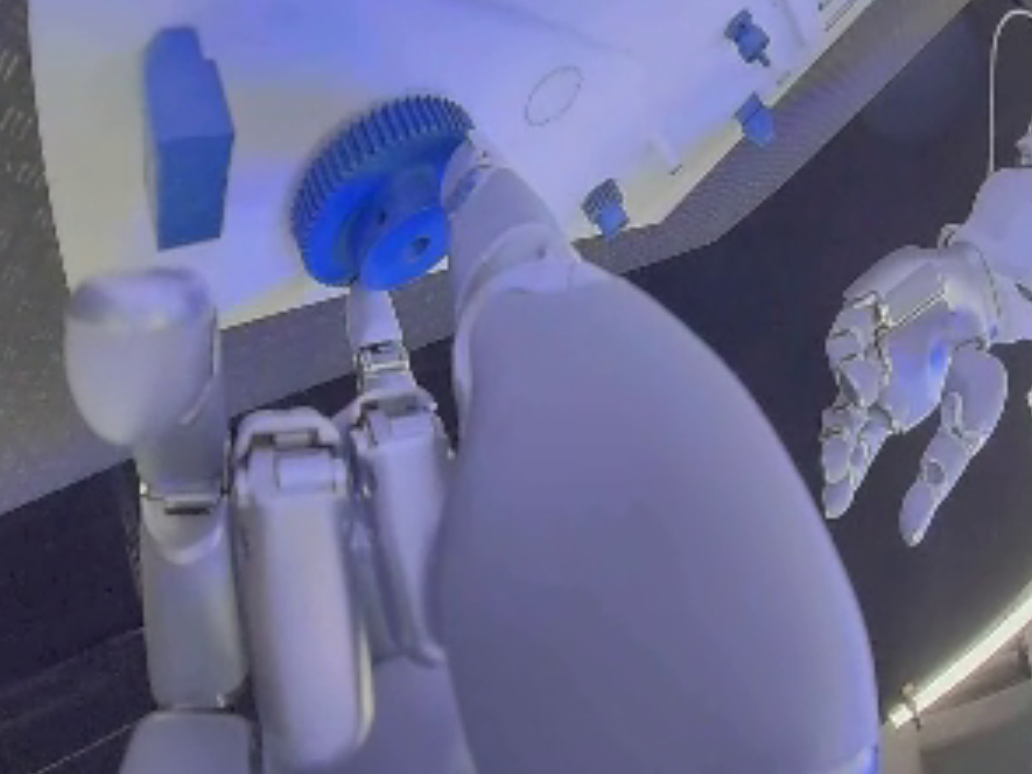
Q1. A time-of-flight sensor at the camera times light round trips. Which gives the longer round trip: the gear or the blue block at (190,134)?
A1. the gear

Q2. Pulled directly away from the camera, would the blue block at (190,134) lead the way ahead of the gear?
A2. no

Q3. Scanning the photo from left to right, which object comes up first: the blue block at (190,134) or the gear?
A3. the blue block

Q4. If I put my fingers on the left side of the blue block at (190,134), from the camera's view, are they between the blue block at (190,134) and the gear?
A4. no

